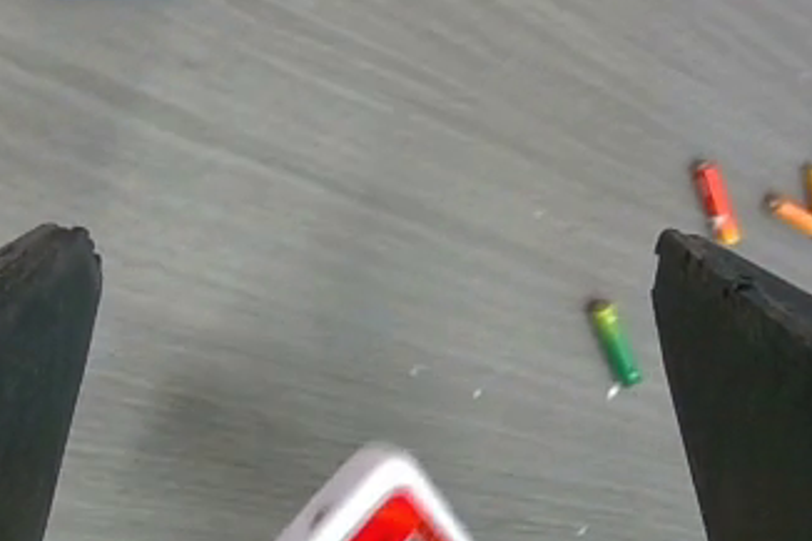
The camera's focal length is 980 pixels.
To line the gripper up with the green battery located at [601, 315], it needs to move 0.093 m to the right.
Moving straight along its axis, the tool tip reaches the level of the green battery located at [601, 315] after 0.128 m.
Along where the gripper points, the separation between its tips and the red-orange battery located at [706, 173] is 0.197 m.
Measured against the claw, the red-orange battery located at [706, 173] lies right.
